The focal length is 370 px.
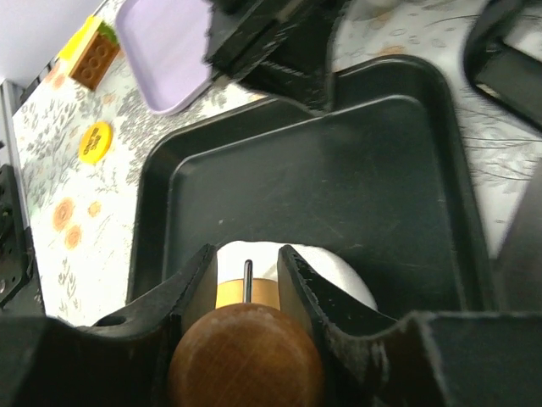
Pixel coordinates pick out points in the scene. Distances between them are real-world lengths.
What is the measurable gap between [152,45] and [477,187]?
0.355 meters

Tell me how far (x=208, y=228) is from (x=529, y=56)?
22.7cm

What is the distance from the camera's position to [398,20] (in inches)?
10.50

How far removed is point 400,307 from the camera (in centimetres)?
20.8

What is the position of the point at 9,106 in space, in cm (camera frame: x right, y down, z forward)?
(-41.7, -15.5, 55.6)

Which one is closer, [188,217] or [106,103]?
[188,217]

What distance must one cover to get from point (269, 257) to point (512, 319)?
21.8cm

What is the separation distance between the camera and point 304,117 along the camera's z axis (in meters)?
0.275

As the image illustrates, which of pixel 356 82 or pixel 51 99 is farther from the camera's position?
pixel 51 99

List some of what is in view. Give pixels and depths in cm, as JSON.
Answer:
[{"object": "wooden rolling pin", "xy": [243, 356], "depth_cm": 6.9}]

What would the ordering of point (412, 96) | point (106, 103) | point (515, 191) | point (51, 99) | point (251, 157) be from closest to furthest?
point (515, 191) < point (412, 96) < point (251, 157) < point (106, 103) < point (51, 99)

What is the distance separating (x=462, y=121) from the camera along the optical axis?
0.224 metres

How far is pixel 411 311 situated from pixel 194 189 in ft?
0.626

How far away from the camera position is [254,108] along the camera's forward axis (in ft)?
0.904

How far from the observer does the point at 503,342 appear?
34 millimetres

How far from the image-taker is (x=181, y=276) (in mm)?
106

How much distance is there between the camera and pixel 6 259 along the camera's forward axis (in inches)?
15.89

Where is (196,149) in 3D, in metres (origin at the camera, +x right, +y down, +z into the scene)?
(-0.066, -0.047, 0.316)
